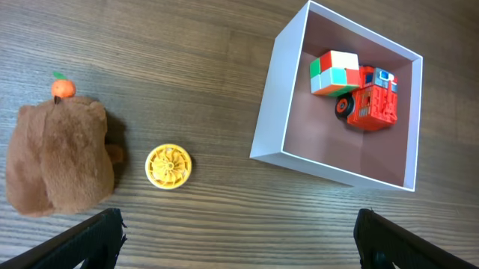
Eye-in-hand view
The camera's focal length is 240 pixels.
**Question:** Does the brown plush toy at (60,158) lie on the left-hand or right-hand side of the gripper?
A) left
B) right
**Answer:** A) left

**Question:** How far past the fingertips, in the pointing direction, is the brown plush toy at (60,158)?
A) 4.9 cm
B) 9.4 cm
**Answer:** B) 9.4 cm

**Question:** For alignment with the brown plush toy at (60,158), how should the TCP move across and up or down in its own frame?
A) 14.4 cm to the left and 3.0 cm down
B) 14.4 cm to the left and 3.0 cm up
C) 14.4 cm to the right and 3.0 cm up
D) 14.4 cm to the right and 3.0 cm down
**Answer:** A) 14.4 cm to the left and 3.0 cm down

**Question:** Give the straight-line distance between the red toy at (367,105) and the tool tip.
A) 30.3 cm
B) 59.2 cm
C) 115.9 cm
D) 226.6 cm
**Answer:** A) 30.3 cm

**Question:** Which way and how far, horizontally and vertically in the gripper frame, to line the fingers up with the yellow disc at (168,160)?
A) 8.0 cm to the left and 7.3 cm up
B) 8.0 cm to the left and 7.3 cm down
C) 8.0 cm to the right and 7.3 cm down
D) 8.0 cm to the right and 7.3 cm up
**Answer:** B) 8.0 cm to the left and 7.3 cm down

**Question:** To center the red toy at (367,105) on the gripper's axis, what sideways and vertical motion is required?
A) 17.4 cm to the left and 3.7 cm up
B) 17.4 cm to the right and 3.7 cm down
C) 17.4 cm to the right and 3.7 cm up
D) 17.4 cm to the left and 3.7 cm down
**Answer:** B) 17.4 cm to the right and 3.7 cm down

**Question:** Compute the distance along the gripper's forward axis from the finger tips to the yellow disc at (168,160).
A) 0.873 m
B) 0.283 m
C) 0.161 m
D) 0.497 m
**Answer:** C) 0.161 m

